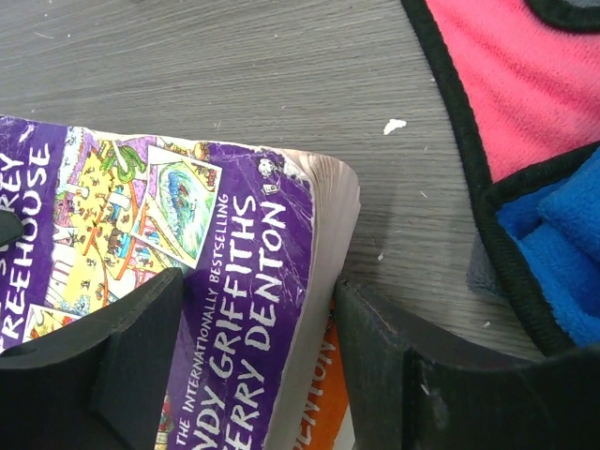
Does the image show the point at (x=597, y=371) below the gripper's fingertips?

Yes.

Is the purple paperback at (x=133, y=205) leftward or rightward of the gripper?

Left, I think.

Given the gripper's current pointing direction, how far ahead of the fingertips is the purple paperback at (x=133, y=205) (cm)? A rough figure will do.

3 cm ahead.

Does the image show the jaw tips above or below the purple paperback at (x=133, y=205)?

The jaw tips appear below the purple paperback at (x=133, y=205) in the image.

